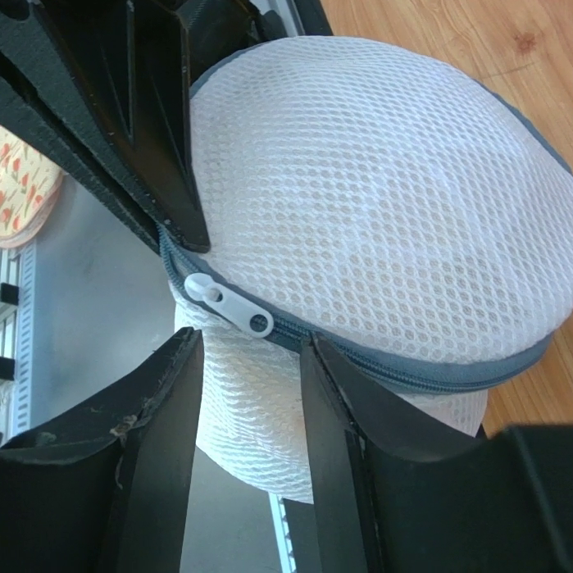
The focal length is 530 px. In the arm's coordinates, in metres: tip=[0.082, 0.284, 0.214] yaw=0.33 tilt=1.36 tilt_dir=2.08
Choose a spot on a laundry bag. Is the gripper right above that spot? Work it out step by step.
Laundry bag: at (397, 211)
Going straight down, the gripper lands at: (248, 336)
Offset right in the image ≈ 0.038 m
Offset up in the image ≈ 0.037 m
Image right, in the arm's axes = (cos(yaw), sin(yaw)) = (cos(0.33), sin(0.33)) = (0.946, 0.324)
Image up, in the arm's axes = (-sin(yaw), cos(yaw)) = (-0.324, 0.946)
Move = offset right * image right + offset up * image up = 0.038 * (0.946, 0.324) + 0.037 * (-0.324, 0.946) = (0.024, 0.047) m
Target = tip + move = (0.082, 0.284) + (0.024, 0.047) = (0.106, 0.331) m
Distance to move = sqrt(0.024^2 + 0.047^2) = 0.053 m
Lined up (within 0.02 m)? 0.053 >= 0.02, so no
